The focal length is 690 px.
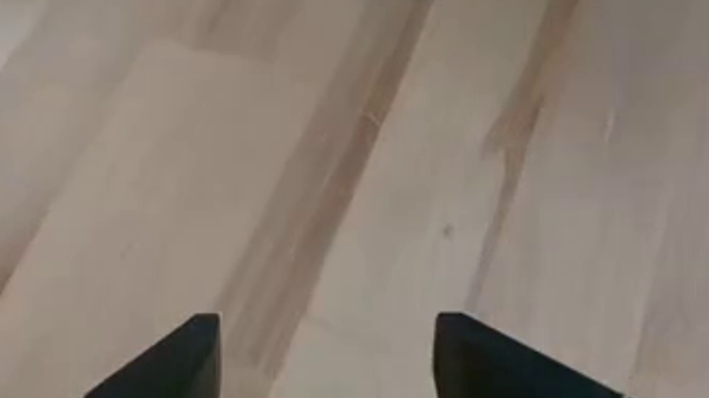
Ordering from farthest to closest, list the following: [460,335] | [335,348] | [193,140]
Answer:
[193,140]
[335,348]
[460,335]

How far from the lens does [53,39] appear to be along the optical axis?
24.8 centimetres

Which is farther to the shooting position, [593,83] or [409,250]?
[593,83]

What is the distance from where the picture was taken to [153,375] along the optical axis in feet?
0.255

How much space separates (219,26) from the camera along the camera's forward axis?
0.824ft

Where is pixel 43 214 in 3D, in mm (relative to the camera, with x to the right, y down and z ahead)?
(-105, 5, 219)

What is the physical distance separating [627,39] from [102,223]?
18.9cm

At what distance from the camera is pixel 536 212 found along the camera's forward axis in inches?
8.79

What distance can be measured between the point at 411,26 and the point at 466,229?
7.9 cm

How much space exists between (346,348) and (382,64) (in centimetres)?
10.1

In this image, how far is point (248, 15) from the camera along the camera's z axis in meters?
0.253

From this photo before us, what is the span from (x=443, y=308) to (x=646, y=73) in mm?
108

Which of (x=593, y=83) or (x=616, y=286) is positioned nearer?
(x=616, y=286)

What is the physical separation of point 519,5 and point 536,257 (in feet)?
0.312

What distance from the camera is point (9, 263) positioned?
212 mm

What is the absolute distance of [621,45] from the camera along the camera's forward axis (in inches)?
9.82

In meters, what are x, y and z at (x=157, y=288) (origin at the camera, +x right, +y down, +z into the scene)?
(-0.062, 0.028, 0.210)

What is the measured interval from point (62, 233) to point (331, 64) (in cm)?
10.9

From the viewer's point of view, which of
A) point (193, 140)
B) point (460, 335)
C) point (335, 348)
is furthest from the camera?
point (193, 140)

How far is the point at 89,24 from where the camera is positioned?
25.1 cm

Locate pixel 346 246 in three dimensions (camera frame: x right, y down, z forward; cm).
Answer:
(-0.3, 1.5, 21.7)

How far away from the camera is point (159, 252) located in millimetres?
214
